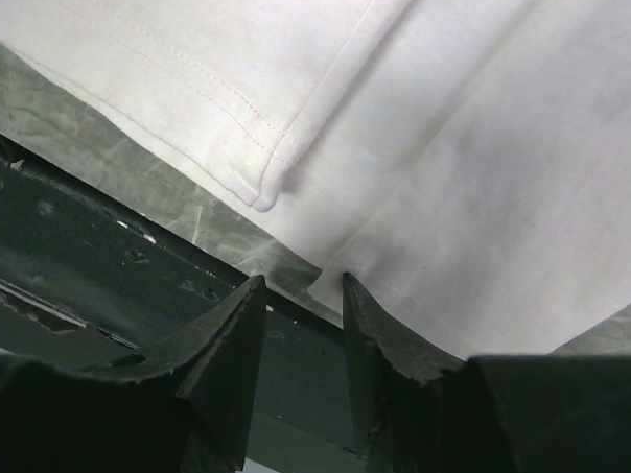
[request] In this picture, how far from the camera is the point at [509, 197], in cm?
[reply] Its depth is about 12.4 cm.
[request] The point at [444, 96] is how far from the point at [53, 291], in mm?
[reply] Straight line: 173 mm.
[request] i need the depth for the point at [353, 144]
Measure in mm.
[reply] Around 122 mm.
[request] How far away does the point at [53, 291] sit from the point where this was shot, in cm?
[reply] 17.6 cm, roughly.
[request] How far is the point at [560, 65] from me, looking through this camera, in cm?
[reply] It's 10.0 cm away.
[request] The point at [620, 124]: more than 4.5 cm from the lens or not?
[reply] Yes
